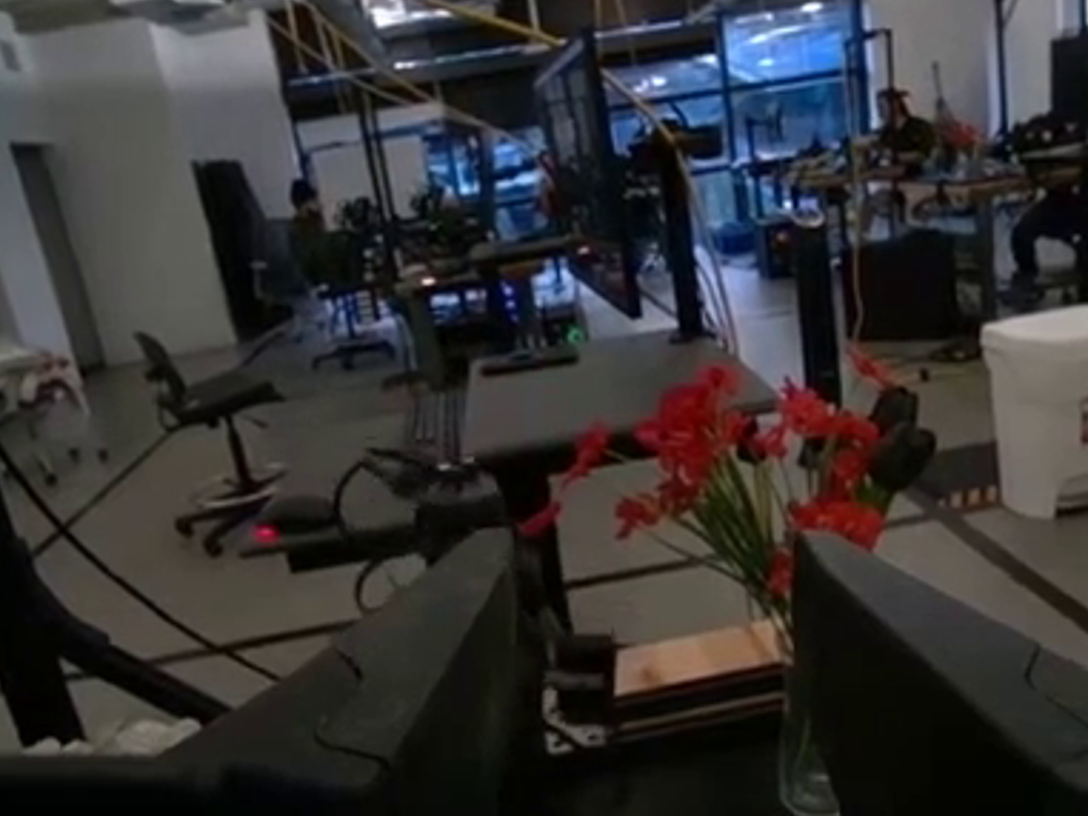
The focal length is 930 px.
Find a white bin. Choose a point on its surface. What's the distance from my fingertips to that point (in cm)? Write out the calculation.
Where the fingertips would meet: pixel (664, 567), depth: about 10.9 cm
White bin: pixel (1063, 352), depth: about 278.0 cm
Ahead = object depth - fingertip depth = 278.0 - 10.9 = 267.1 cm
Right of the fingertips: about 146.6 cm
Down from the fingertips: about -19.3 cm
Straight-line distance = sqrt(ahead^2 + right^2 + down^2) = sqrt(267.1^2 + 146.6^2 + (-19.3)^2) = 305.3 cm
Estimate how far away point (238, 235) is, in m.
6.021
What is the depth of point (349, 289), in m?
5.562
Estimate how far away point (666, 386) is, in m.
1.427
